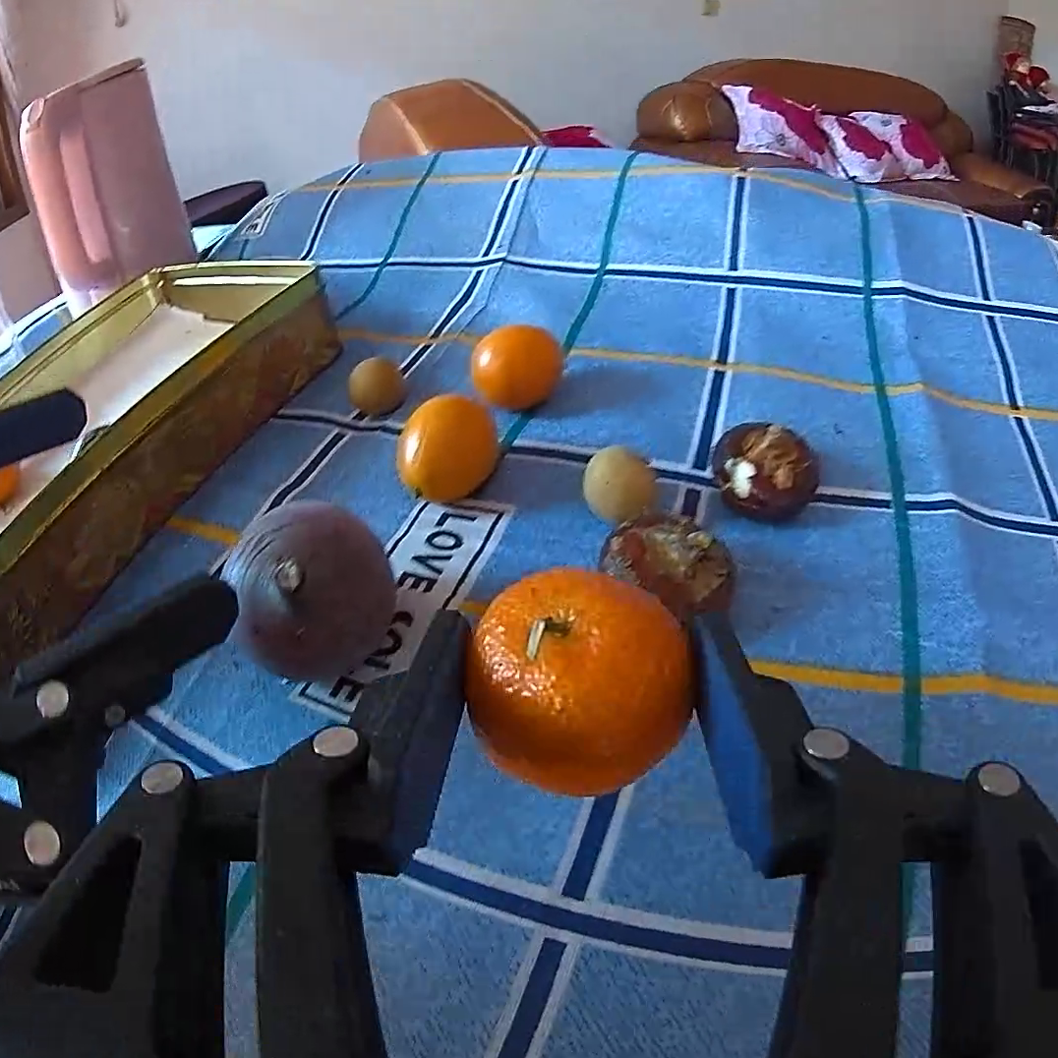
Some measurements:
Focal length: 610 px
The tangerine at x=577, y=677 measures 4.1 centimeters across.
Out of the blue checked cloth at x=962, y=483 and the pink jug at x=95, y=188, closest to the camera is the blue checked cloth.
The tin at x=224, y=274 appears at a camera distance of 32.8 centimeters.
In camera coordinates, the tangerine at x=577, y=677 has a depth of 9.5 centimeters.
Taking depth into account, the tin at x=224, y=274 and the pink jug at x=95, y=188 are 17.0 centimeters apart.
